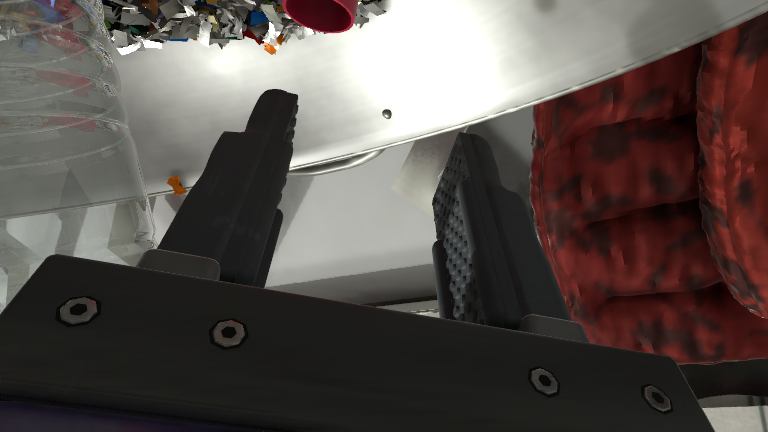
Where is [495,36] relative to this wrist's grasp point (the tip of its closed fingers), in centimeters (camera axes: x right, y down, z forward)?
(7.1, -8.7, 13.4)

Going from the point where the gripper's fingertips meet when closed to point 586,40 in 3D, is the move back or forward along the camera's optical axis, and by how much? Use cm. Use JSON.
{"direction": "forward", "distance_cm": 9.5}

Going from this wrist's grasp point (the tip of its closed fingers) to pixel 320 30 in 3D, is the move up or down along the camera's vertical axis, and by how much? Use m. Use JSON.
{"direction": "up", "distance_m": 0.055}

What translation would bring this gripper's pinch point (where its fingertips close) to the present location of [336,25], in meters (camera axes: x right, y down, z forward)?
(-0.015, -0.057, 0.042)

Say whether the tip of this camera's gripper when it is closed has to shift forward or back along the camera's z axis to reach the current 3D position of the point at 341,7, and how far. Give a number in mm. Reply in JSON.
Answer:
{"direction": "forward", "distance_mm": 43}

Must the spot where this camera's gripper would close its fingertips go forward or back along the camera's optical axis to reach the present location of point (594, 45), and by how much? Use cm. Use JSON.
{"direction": "forward", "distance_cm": 9.3}

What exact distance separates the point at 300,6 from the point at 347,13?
0.019 meters

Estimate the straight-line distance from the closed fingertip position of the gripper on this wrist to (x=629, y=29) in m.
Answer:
0.155

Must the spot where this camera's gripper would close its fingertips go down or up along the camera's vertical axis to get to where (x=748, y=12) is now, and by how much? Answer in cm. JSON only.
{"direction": "up", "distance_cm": 5.3}

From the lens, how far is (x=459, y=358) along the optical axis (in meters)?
0.066

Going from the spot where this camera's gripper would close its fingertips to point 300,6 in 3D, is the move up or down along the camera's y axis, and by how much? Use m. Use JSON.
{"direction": "up", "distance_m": 0.064}

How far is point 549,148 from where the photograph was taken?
41.7cm

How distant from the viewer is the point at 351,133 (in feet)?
1.231

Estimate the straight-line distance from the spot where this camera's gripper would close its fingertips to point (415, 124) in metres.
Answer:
0.210

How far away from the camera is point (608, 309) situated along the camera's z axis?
0.447 m

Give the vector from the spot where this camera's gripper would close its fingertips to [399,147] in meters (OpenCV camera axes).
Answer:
(0.025, -0.071, 0.485)

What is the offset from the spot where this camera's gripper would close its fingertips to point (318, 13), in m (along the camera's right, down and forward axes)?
(-0.023, -0.063, 0.043)

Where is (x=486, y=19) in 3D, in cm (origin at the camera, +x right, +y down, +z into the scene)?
(6.1, -11.7, 28.2)
